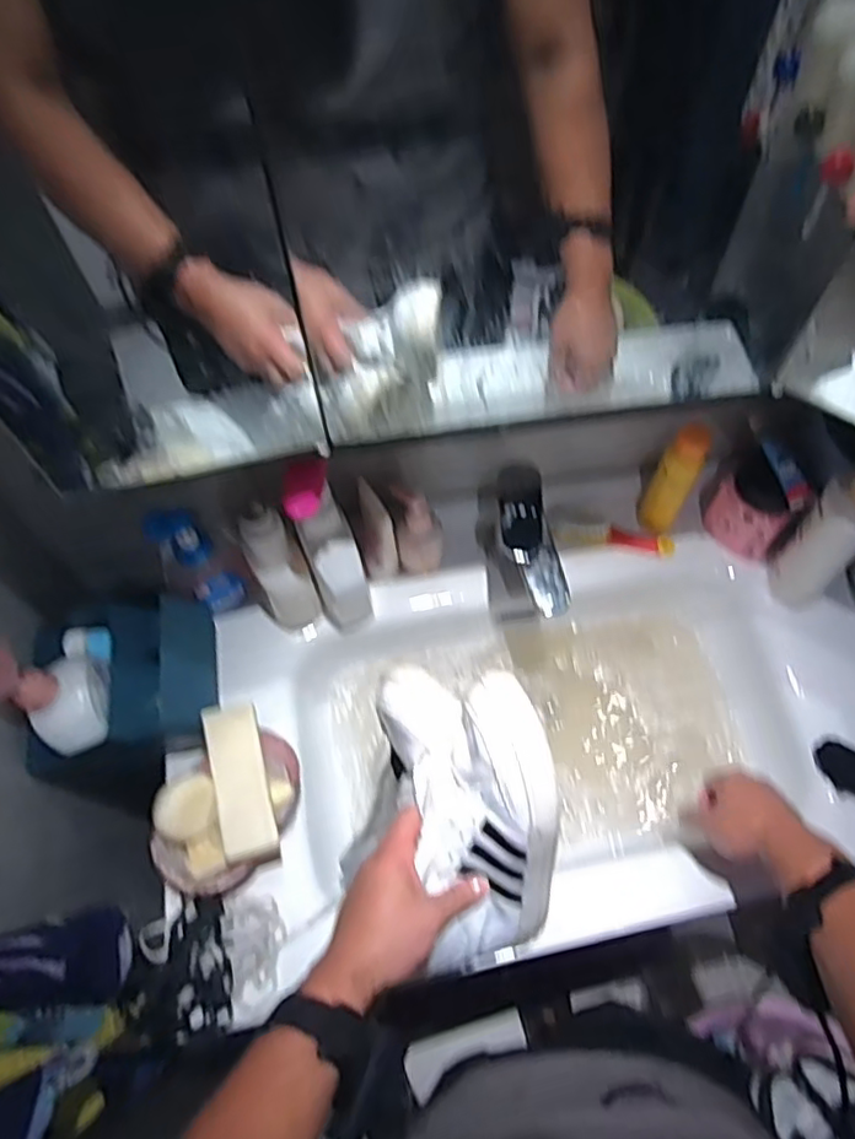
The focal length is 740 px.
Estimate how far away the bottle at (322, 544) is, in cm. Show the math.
Edges: (294, 463), (356, 628)
Physical span ≈ 17.8 cm
Span in the image = √((356 − 294)² + (628 − 463)²) = 176 px
Depth = focal length × physical span ÷ span in the image = 740 × 17.8 ÷ 176 = 74.8 cm
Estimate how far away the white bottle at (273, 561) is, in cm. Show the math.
Edges: (249, 513), (303, 629)
Physical span ≈ 13.5 cm
Span in the image = √((303 − 249)² + (629 − 513)²) = 128 px
Depth = focal length × physical span ÷ span in the image = 740 × 13.5 ÷ 128 = 78.0 cm
